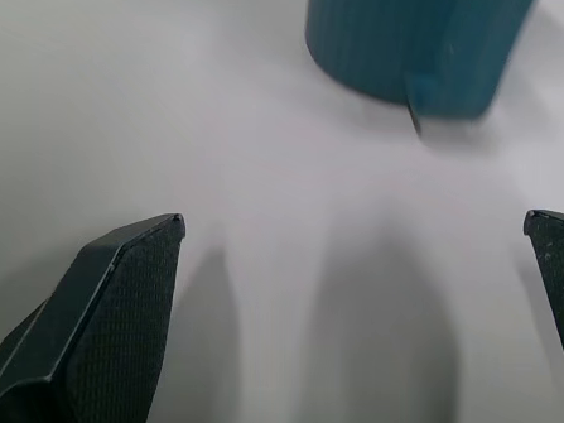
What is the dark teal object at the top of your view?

A mug.

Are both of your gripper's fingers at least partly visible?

Yes, both are.

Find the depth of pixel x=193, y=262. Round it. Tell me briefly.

Depth: 5 inches.

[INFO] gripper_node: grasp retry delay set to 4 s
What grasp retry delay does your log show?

The log shows a grasp retry delay of 4 s.

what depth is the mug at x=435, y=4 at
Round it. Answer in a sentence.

The depth is 5 inches.

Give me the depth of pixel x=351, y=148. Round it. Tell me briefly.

Roughly 6 inches from the viewpoint.

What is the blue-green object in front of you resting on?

It is resting on a smooth, whitish surface.

